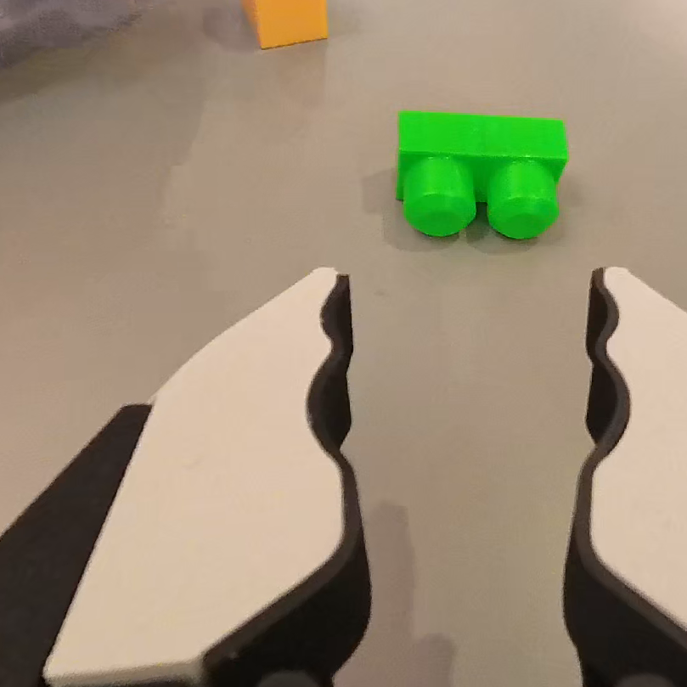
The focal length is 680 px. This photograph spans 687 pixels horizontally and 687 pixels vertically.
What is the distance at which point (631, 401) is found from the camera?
0.284ft

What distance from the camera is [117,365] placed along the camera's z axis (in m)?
0.241

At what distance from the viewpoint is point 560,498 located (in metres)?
0.210

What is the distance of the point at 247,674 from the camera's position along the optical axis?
6.8 cm

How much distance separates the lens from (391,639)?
19.4 cm

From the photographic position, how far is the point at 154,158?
0.288 meters

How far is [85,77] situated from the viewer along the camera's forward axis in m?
0.312

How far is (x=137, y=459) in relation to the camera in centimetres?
9.0

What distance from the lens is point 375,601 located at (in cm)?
19.9
